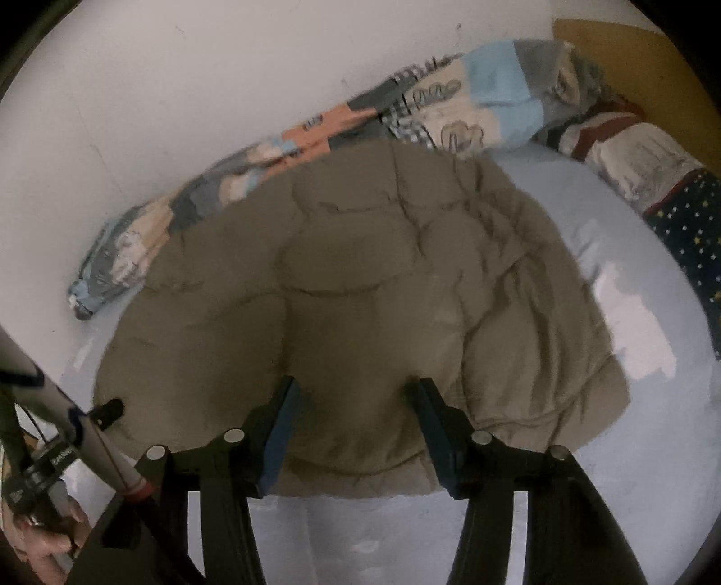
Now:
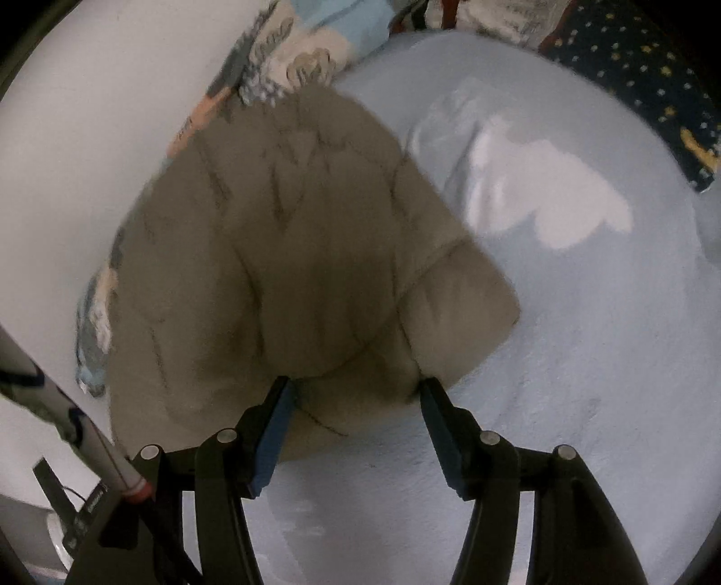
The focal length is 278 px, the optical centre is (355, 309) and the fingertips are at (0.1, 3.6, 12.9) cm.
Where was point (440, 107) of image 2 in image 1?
[570, 239]
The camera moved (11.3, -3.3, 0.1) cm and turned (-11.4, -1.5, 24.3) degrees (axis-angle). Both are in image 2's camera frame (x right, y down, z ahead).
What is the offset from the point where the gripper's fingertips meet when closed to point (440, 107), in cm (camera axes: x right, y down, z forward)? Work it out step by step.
In image 1: (570, 239)
Lens distortion: too large to triangulate
Depth by eye ≈ 21.4 cm
Right of the camera ≈ 8.5 cm
Down from the camera ≈ -20.2 cm
Offset = (right, down, depth) − fingertips = (8.5, -20.2, 21.4) − (0.1, 3.6, 12.9) = (8.4, -23.8, 8.5) cm
Would closing now pinch that exact spot? no
